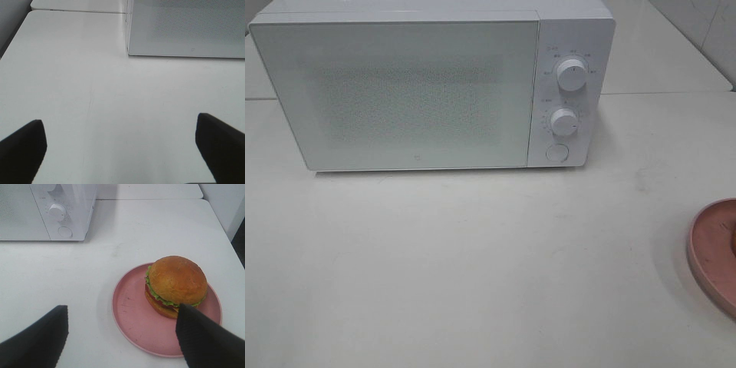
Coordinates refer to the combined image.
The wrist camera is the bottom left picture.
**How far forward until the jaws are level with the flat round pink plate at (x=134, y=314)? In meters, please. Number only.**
0.228

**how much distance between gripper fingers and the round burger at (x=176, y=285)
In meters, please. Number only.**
0.225

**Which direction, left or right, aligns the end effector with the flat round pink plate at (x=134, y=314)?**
right

